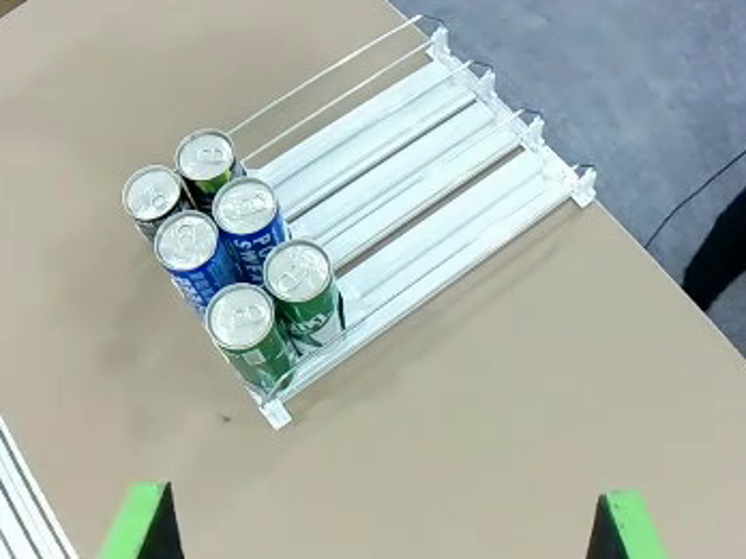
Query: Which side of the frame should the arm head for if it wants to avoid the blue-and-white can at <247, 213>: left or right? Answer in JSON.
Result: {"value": "right"}
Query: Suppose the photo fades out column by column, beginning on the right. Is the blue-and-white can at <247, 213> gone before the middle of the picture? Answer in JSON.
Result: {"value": "no"}
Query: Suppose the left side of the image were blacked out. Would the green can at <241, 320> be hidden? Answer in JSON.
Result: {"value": "yes"}
